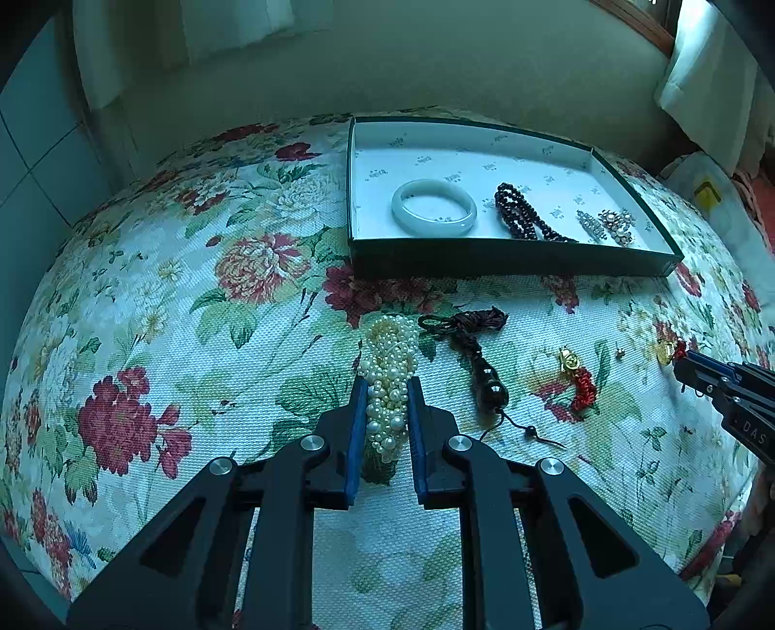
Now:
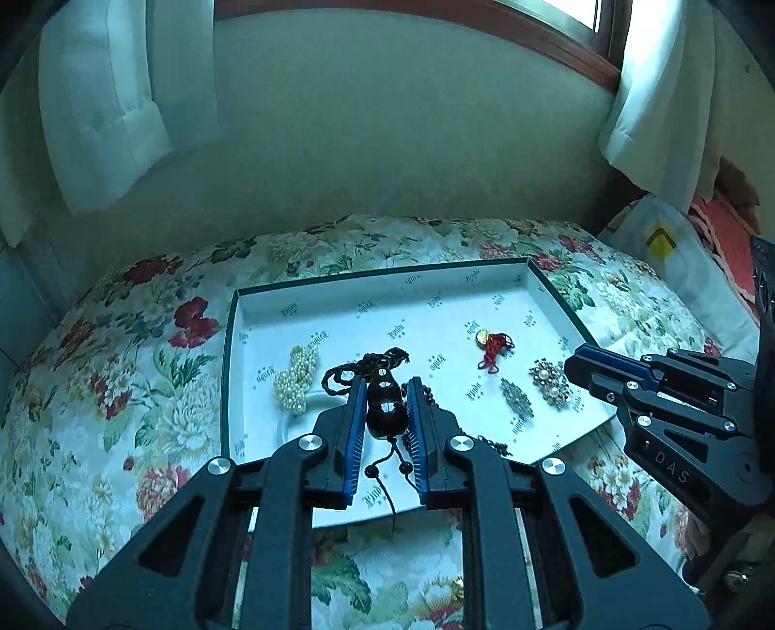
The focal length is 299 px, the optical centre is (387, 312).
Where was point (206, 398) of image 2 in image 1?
[316, 187]
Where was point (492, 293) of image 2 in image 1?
[563, 167]
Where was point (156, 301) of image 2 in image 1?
[253, 148]
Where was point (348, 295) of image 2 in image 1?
[448, 138]
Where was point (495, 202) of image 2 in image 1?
[561, 126]
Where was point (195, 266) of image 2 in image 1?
[293, 127]
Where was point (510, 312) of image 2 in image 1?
[578, 181]
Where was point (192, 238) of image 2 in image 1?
[285, 113]
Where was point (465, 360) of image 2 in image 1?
[546, 195]
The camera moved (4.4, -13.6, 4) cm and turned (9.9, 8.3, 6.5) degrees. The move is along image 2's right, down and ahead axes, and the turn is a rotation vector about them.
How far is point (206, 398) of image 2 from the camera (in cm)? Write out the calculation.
Same point in image 1: (316, 187)
Lens distortion: too large to triangulate
Estimated depth ≈ 21.8 cm
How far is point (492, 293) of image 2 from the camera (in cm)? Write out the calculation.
Same point in image 1: (563, 167)
Lens distortion: too large to triangulate
Estimated depth ≈ 33.5 cm
